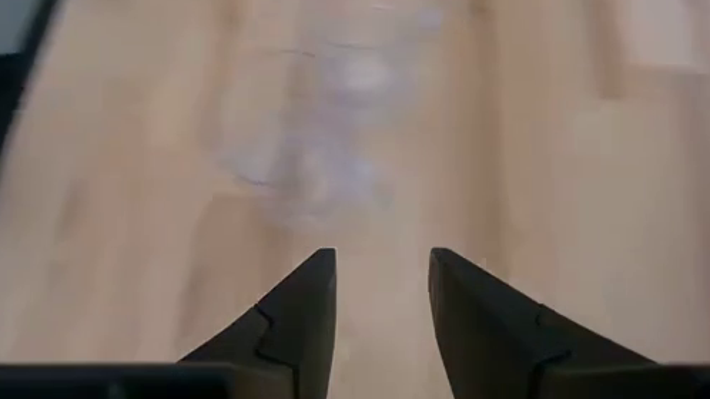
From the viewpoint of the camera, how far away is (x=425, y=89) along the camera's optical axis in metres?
0.312

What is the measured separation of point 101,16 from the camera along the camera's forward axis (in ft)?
1.147

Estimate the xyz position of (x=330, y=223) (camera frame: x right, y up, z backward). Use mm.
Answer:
(-15, -14, -282)

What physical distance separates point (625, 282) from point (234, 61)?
285 millimetres

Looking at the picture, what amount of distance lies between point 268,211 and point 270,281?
0.142ft

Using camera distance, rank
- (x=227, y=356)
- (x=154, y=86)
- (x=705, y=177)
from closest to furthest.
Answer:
(x=227, y=356)
(x=705, y=177)
(x=154, y=86)

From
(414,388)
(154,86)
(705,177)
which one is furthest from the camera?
(154,86)

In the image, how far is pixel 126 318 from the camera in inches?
10.54

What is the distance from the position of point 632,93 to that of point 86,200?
361 millimetres

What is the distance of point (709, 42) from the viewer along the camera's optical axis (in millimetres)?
311

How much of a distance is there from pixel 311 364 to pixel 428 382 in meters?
0.199

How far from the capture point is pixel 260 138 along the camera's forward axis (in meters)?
0.305

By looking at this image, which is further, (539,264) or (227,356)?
(539,264)

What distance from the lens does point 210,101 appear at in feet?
1.040

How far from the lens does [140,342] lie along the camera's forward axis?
26.3cm

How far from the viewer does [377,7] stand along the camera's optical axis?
33.8 cm

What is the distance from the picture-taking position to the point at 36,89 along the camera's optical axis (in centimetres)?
32.8

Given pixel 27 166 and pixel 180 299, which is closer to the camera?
pixel 180 299

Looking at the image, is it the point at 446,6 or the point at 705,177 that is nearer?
the point at 705,177

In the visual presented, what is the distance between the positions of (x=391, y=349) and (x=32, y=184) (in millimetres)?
255

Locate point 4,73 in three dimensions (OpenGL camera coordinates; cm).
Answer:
(-25.9, 9.3, -33.3)

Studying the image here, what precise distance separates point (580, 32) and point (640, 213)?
0.133 meters

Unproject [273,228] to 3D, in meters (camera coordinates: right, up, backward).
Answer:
(-0.050, -0.018, -0.283)
